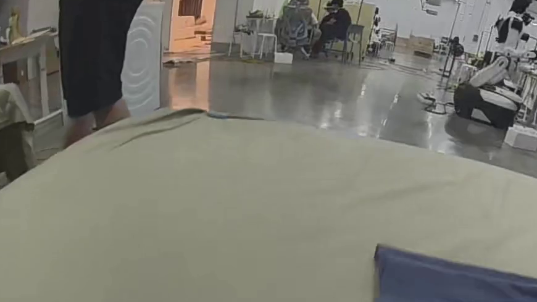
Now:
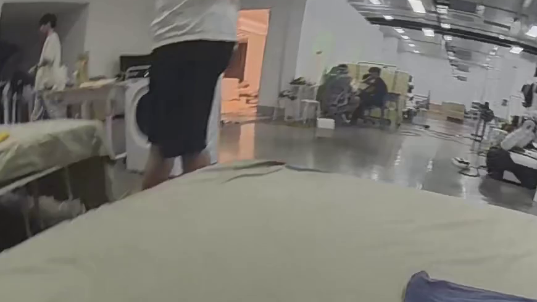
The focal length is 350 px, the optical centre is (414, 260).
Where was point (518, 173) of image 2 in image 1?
[488, 112]
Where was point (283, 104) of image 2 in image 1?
[238, 39]
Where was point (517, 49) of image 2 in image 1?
out of view
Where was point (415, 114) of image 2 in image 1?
[381, 47]
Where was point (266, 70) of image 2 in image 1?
[221, 4]
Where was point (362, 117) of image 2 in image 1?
[323, 51]
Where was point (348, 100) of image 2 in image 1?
[308, 33]
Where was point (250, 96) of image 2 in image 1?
[206, 33]
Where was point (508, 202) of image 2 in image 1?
[477, 143]
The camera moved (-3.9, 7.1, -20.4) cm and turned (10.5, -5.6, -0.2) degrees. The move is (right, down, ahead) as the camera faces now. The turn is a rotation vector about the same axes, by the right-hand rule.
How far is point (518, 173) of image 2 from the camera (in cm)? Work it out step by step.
Match in image 1: (488, 112)
Lens distortion: too large to triangulate
Depth by eye ≈ 389.4 cm
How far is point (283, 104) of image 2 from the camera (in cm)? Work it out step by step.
Match in image 1: (238, 39)
Lens distortion: too large to triangulate
Depth by eye ≈ 599.9 cm
